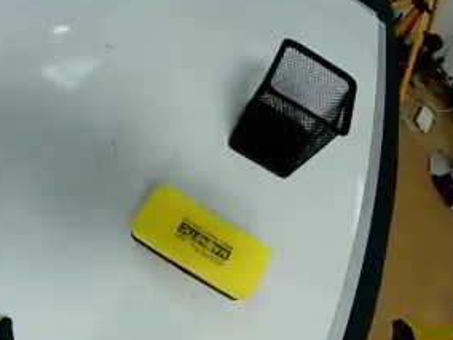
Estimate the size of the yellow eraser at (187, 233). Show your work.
Actual size ≈ 11.1 cm
Edge pixels: (142, 205), (261, 280)
Size in the image = √((261 - 142)² + (280 - 205)²) = 141 px
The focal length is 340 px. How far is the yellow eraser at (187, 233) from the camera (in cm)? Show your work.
Distance = focal length · actual size / size in the image = 340 · 11.1 / 141 = 26.8 cm
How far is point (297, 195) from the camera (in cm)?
32.9
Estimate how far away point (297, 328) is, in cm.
27.4
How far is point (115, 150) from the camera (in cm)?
29.8
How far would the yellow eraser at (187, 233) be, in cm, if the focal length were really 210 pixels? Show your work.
Distance = focal length · actual size / size in the image = 210 · 11.1 / 141 = 16.5 cm
